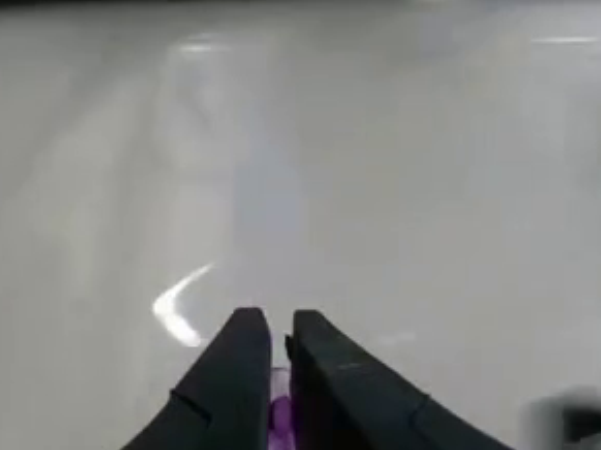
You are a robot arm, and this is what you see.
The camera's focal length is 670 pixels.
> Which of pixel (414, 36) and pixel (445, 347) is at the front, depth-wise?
Pixel (445, 347)
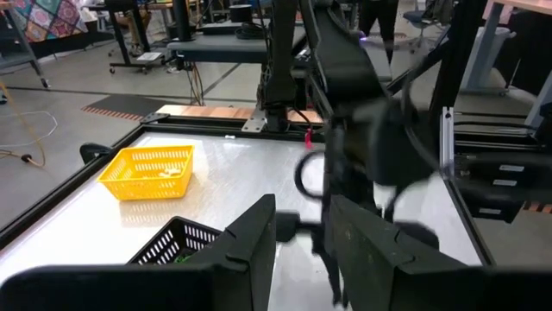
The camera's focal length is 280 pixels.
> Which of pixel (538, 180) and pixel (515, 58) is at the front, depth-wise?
Pixel (538, 180)
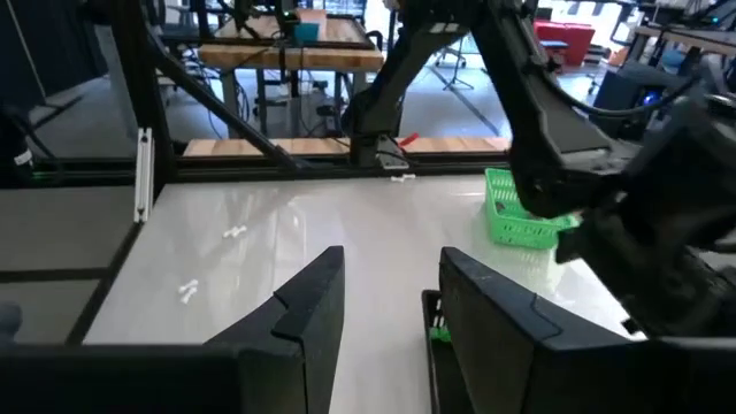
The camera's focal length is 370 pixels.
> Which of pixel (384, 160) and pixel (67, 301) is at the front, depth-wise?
Pixel (67, 301)
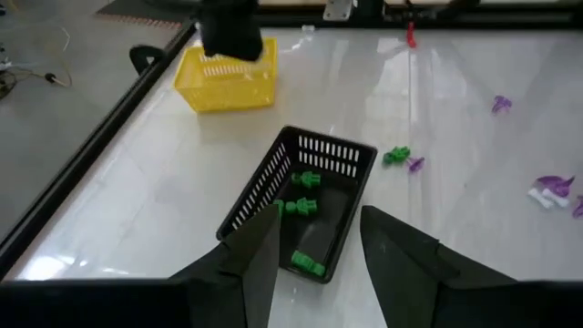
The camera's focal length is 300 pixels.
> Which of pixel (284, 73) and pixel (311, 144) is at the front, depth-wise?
Pixel (311, 144)
